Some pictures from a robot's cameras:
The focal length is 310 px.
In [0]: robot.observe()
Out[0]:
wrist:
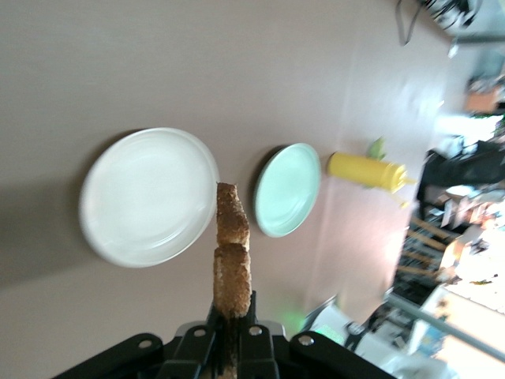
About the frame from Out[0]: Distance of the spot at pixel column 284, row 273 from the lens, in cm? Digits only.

76.7

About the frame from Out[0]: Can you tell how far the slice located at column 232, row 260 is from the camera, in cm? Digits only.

14.5

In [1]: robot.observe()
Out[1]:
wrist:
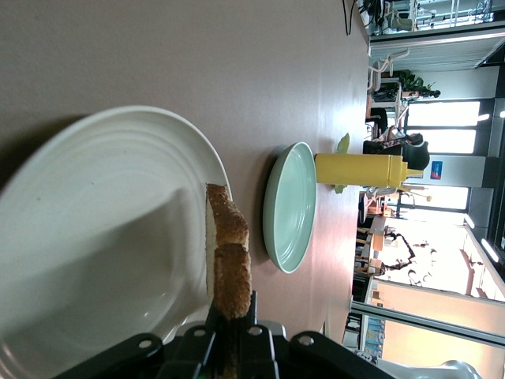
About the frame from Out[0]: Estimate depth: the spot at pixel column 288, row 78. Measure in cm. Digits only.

58.0

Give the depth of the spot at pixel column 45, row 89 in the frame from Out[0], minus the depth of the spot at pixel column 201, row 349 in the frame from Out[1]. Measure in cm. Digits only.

21.3

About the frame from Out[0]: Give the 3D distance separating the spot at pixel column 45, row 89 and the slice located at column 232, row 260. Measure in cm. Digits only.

30.7

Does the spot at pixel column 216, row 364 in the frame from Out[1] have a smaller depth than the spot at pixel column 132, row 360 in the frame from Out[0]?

no

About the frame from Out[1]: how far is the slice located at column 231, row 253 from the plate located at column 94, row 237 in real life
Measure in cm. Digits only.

8.2

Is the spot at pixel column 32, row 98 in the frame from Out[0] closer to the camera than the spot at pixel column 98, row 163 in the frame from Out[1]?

no

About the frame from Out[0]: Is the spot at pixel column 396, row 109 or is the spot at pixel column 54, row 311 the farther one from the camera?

spot at pixel column 396, row 109

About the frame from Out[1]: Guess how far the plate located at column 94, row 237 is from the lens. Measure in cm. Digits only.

16.8

